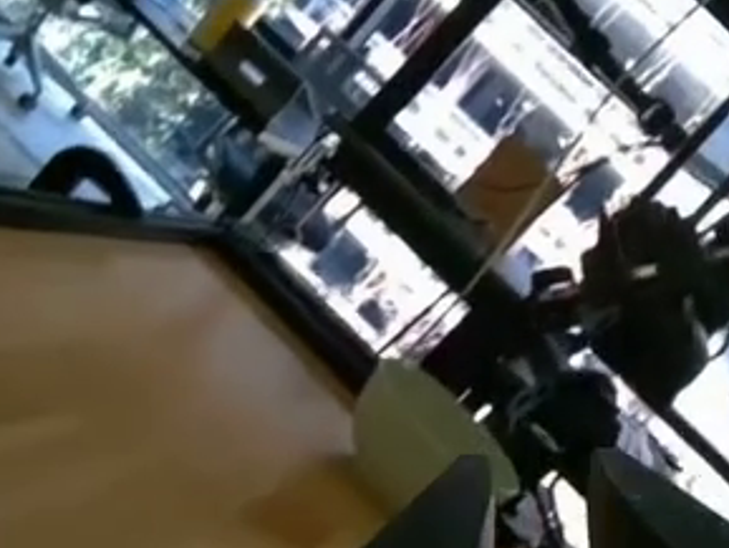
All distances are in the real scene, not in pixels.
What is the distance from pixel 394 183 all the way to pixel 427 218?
0.068 m

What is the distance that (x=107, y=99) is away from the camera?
348.7 centimetres

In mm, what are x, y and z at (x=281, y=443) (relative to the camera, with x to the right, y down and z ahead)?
(-60, 124, 595)

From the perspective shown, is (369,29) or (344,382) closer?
(344,382)

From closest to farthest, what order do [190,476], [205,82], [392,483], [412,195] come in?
[190,476]
[392,483]
[412,195]
[205,82]

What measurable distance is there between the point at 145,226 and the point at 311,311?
20.1 cm

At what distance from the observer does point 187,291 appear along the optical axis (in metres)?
0.703

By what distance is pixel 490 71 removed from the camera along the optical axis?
3228 mm

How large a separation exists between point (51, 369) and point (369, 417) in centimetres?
24.4

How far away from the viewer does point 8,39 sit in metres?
3.342

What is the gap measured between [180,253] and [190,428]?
275 millimetres

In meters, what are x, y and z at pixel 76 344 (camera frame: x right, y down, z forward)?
(-0.173, 0.044, 0.511)

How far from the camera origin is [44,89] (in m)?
3.437

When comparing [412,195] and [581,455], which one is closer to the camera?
[581,455]

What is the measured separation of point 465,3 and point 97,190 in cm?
65.8

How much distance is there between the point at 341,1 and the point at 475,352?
2557mm

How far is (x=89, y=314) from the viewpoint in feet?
1.807

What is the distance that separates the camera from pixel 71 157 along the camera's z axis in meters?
0.687

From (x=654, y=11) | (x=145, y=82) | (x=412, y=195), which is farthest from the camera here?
(x=145, y=82)

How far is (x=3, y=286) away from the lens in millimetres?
504

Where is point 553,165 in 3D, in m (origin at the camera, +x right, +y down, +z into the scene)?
(0.303, -0.171, 1.302)

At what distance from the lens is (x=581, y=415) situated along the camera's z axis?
2.383 feet

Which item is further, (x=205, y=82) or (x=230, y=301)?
(x=205, y=82)
